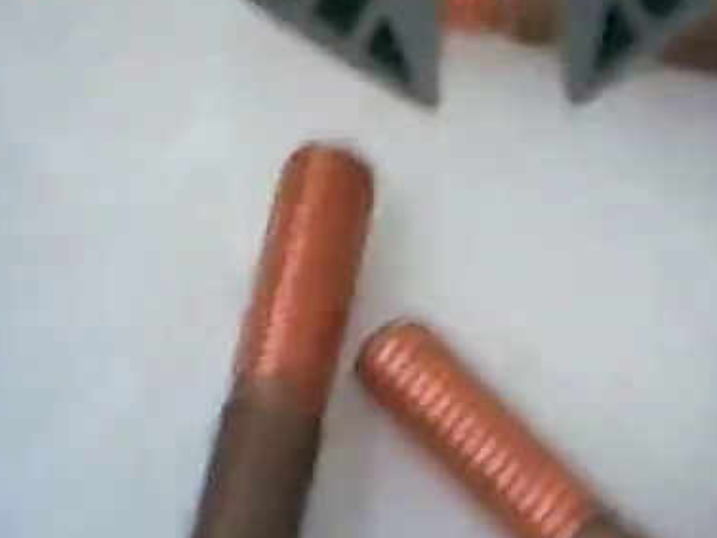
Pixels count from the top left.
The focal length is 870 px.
[INFO] the spot at pixel <197, 21>/the spot at pixel <573, 220> farther from lens: the spot at pixel <573, 220>
[INFO] d(the spot at pixel <573, 220>, the spot at pixel <161, 176>): 0.091 m
[INFO] the spot at pixel <102, 233> camera range: 0.186 m
[INFO] lens-to-spot at pixel <439, 216> distance: 0.194 m
[INFO] the spot at pixel <161, 176> distance from lens: 0.182 m
[INFO] depth at the spot at pixel <254, 168>: 0.183 m
[INFO] the spot at pixel <243, 62> distance from viewpoint: 0.172 m
